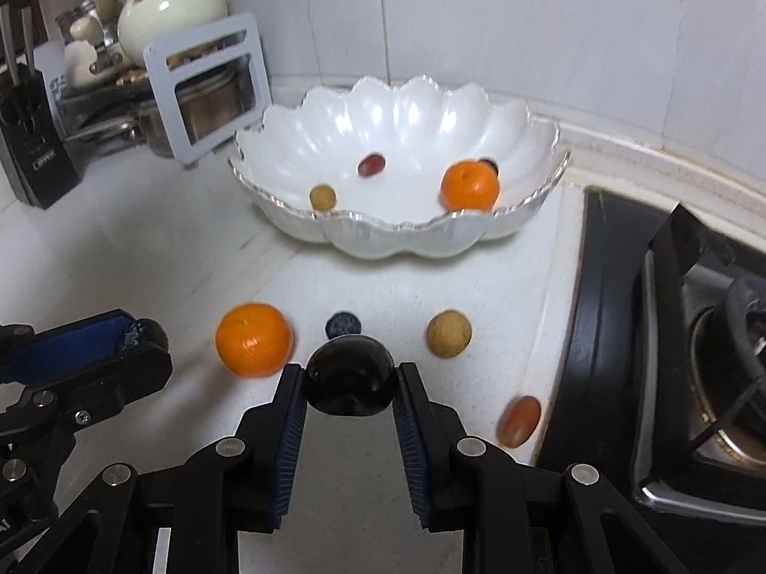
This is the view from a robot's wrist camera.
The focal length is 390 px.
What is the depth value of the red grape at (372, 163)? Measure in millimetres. 358
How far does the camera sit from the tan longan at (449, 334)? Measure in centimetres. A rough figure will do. 21
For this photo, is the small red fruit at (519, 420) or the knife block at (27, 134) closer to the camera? small red fruit
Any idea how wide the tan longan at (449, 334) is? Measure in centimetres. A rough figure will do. 3
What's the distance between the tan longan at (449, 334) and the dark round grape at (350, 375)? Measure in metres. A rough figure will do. 0.11
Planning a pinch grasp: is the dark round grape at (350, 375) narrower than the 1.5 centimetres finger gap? Nope
